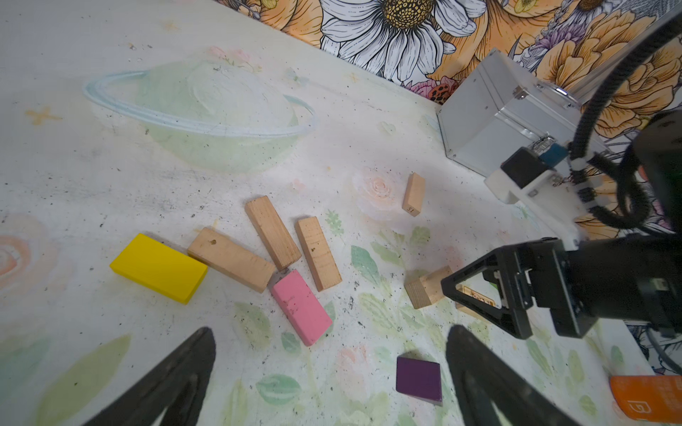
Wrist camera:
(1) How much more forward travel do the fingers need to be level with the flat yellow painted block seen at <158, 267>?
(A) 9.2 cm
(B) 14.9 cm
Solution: (A) 9.2 cm
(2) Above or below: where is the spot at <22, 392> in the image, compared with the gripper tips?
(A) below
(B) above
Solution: (A) below
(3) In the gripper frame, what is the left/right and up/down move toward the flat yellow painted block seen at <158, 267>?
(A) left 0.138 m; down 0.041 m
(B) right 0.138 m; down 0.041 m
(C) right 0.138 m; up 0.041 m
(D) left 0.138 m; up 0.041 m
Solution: (A) left 0.138 m; down 0.041 m
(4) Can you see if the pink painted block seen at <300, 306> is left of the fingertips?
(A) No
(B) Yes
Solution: (B) Yes
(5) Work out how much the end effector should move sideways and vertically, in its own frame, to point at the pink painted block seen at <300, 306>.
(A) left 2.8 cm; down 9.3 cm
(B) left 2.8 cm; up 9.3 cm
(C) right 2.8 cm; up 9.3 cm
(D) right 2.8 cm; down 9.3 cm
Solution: (A) left 2.8 cm; down 9.3 cm
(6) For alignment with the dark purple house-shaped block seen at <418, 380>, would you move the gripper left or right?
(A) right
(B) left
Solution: (A) right
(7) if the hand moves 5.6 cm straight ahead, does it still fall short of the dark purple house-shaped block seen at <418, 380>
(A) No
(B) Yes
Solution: (B) Yes
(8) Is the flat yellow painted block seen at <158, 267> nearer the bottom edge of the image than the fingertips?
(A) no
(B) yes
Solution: (A) no
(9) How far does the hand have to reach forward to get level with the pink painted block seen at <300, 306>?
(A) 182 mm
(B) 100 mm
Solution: (B) 100 mm
